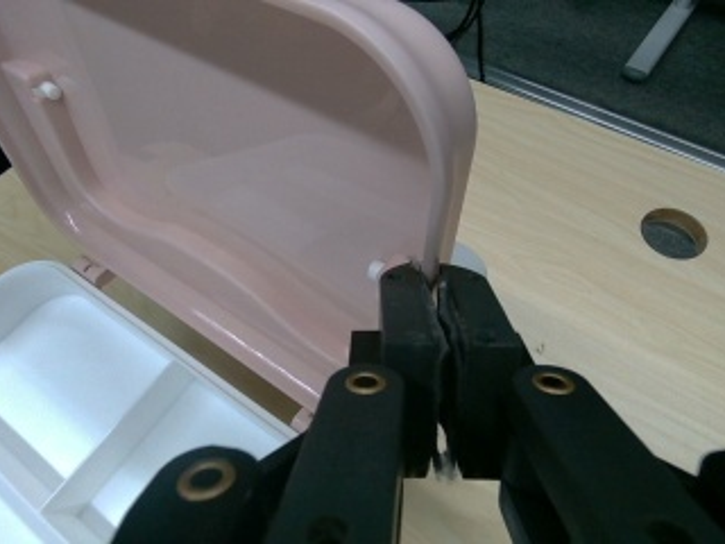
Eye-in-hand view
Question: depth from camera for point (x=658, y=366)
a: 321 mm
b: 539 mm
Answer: a

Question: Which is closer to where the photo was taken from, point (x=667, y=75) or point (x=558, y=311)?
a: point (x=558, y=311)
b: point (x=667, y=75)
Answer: a

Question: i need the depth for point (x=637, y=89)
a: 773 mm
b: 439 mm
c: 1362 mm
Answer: c

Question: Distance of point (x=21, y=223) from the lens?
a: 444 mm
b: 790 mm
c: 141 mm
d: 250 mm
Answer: a

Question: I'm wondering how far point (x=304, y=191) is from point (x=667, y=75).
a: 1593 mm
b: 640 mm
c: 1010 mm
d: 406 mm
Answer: a

